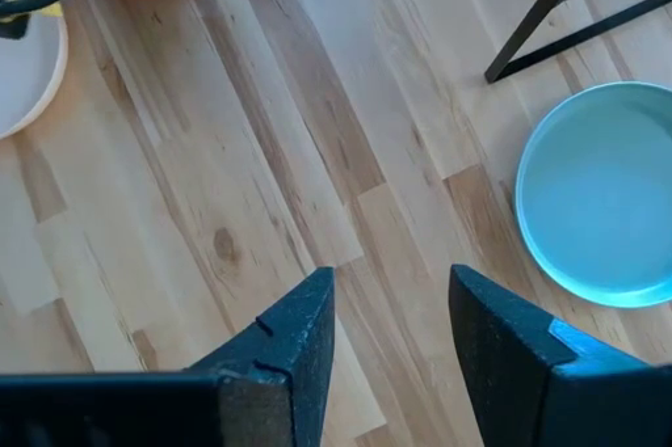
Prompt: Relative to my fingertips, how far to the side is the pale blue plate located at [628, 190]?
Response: 22.6 centimetres right.

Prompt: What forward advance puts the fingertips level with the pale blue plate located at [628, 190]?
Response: 25.7 centimetres.

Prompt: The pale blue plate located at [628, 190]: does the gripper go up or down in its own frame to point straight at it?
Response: Down.

